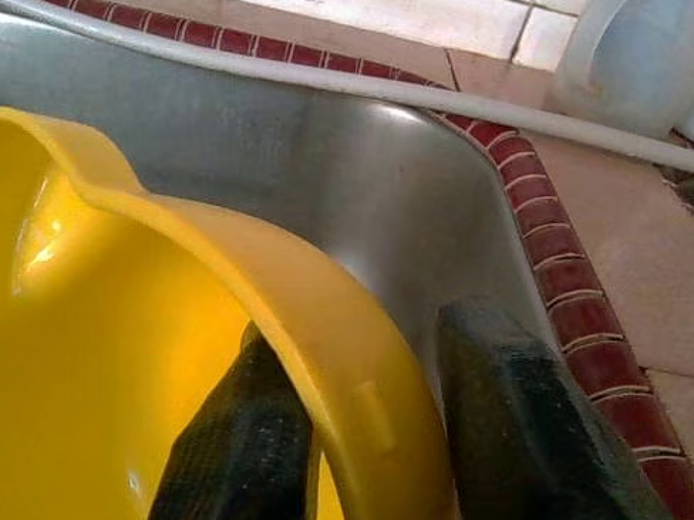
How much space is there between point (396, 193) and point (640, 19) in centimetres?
13.7

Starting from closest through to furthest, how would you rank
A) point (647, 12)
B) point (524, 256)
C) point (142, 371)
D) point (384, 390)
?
point (384, 390) → point (142, 371) → point (524, 256) → point (647, 12)

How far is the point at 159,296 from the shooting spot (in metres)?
0.15

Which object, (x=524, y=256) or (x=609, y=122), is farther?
(x=609, y=122)

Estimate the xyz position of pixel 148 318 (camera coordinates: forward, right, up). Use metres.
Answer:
(0.156, -0.055, -0.016)

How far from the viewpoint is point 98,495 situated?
0.522ft

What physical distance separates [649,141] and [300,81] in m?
0.18

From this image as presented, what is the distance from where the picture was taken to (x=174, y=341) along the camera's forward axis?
158 mm

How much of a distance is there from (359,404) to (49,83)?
0.30 m

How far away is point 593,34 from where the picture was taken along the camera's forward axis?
0.899 feet

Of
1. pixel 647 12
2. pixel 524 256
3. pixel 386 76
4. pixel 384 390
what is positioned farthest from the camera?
pixel 386 76

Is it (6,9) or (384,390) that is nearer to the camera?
(384,390)

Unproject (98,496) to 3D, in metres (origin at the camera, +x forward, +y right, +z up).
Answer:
(0.159, -0.071, -0.067)

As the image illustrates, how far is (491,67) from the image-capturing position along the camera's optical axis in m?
0.37

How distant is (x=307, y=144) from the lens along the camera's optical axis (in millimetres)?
313

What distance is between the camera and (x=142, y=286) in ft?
0.50

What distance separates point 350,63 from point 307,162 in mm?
58

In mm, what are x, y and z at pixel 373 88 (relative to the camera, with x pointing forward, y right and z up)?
(292, 13, 86)

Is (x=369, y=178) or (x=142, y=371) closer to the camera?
(x=142, y=371)

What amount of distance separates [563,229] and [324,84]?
14.0cm

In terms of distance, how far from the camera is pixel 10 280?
14.5cm

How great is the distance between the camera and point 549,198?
0.24 m

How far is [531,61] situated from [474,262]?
197 millimetres
